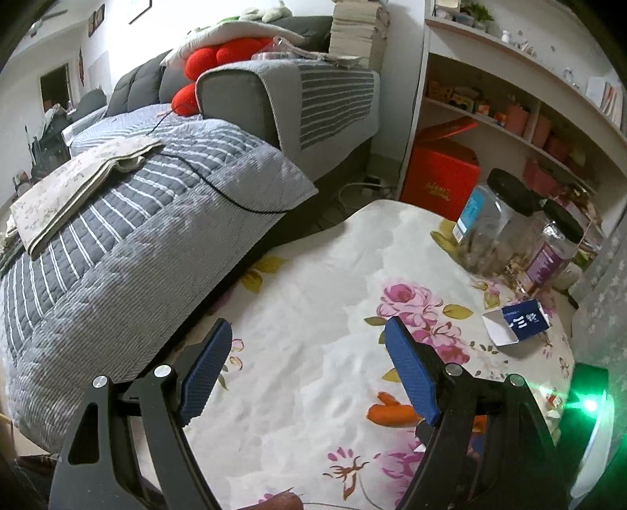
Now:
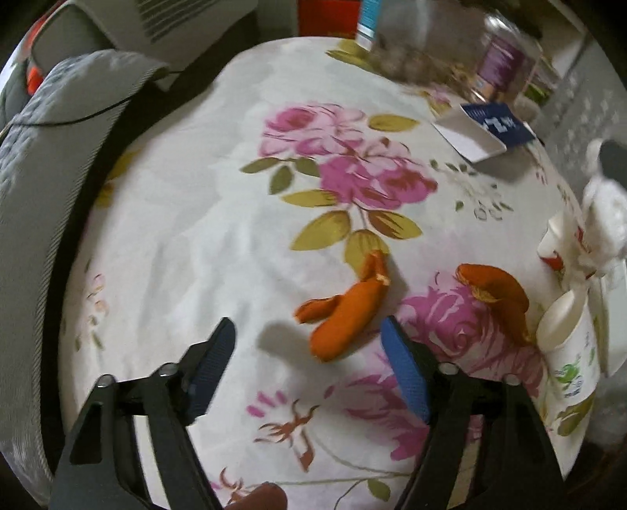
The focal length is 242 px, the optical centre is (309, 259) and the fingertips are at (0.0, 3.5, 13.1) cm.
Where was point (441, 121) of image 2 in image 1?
[487, 314]
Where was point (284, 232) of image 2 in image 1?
[380, 368]
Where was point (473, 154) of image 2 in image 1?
[499, 340]
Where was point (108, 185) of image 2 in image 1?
[255, 274]
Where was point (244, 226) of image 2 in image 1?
[359, 357]
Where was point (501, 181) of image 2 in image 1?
[513, 358]
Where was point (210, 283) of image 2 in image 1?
[331, 382]
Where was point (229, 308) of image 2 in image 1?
[339, 399]
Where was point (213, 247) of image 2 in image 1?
[338, 362]
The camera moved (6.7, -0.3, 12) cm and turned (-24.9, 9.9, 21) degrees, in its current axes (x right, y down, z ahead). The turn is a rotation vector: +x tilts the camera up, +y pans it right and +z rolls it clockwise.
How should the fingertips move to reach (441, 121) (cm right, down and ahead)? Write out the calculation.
In image 1: (487, 314)
Lens distortion: too large to triangulate
Estimated depth ≈ 17.3 cm
Right of the camera ≈ 12.3 cm
Down from the camera ≈ -12.8 cm
From the fingertips = (right, down, depth) − fingertips = (12.3, -12.8, 17.3) − (0.0, 3.5, 13.1) = (12.3, -16.3, 4.2) cm
Is that point where the fingertips would close? no
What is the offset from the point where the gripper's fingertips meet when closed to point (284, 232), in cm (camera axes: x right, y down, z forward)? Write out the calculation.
In image 1: (380, 368)
Lens distortion: too large to triangulate
Estimated depth ≈ 15.2 cm
Right of the camera = (x − centre x) × depth ÷ focal length = (284 − 309) × 15.2 ÷ 242 = -1.6 cm
Down from the camera = (y − centre y) × depth ÷ focal length = (232 − 259) × 15.2 ÷ 242 = -1.7 cm
From the fingertips = (right, down, depth) − fingertips = (-1.6, -1.7, 15.2) − (0.0, 3.5, 13.1) = (-1.6, -5.2, 2.1) cm
Is that point where the fingertips would close? no
